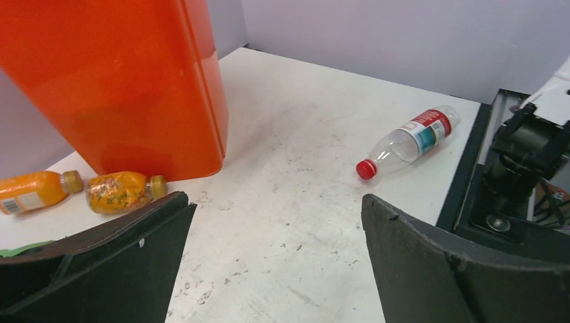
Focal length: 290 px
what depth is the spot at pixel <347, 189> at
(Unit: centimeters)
Estimated at 50.1cm.

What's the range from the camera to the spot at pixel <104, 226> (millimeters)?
96mm, roughly.

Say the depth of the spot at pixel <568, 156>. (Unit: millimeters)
About 353mm from the camera.

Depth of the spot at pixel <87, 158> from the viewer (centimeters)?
Somewhere near 48.9cm.

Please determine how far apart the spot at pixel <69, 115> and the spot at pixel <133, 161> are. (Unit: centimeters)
The distance is about 11.5cm.

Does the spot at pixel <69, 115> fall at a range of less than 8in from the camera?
nope

